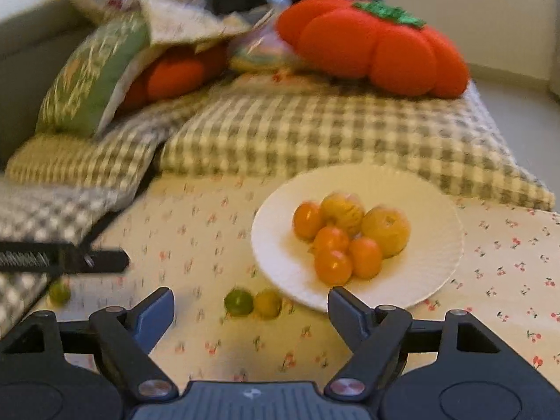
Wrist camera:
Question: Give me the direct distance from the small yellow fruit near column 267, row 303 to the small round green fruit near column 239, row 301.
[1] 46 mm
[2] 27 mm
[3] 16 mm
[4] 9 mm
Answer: [2] 27 mm

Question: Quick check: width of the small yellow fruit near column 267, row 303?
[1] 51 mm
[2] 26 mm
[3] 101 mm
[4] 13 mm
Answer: [2] 26 mm

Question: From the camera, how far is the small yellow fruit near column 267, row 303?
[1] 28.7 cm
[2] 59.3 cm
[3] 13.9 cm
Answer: [1] 28.7 cm

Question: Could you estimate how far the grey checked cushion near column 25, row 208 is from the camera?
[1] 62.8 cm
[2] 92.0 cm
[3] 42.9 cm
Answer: [3] 42.9 cm

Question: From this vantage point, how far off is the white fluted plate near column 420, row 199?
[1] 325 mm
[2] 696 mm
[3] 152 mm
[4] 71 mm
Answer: [1] 325 mm

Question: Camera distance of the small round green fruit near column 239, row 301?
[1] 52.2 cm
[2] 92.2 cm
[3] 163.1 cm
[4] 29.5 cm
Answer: [4] 29.5 cm

